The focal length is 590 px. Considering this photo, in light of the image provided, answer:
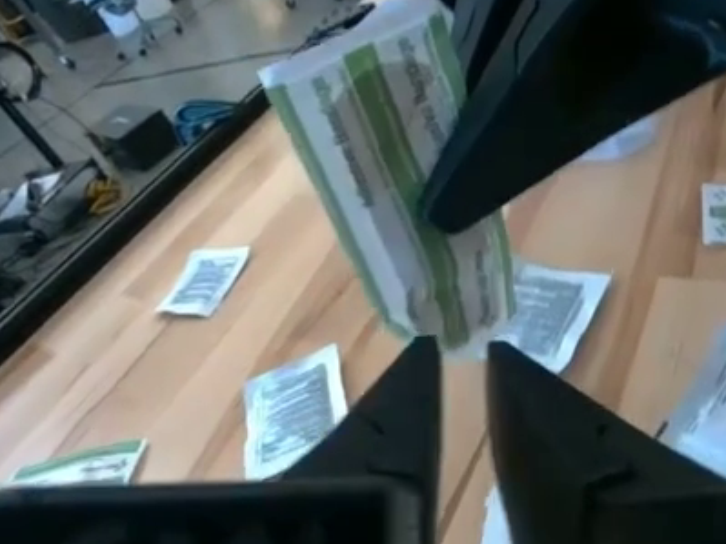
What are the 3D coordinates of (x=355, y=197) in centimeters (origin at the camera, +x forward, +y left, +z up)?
(12.6, 0.1, 1.6)

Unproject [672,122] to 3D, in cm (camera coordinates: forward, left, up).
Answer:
(31.1, -17.2, 8.3)

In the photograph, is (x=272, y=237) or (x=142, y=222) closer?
(x=272, y=237)

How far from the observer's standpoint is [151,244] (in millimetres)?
469

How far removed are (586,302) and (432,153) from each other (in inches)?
5.79

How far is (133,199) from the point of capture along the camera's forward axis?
50.8cm

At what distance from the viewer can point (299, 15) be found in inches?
156.55

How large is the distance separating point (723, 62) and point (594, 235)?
16.1 centimetres

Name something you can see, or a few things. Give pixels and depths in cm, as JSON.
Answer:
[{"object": "green-and-white strip", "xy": [399, 173], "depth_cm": 12.8}]

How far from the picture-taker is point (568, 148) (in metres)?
0.127

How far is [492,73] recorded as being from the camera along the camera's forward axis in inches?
4.83

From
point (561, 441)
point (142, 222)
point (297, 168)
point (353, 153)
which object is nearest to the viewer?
point (561, 441)

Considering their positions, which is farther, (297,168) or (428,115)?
(297,168)

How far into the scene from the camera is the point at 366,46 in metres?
0.117

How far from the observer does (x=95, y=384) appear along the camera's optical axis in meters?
0.362

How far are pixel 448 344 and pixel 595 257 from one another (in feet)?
0.489

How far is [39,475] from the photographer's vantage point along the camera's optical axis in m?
0.320
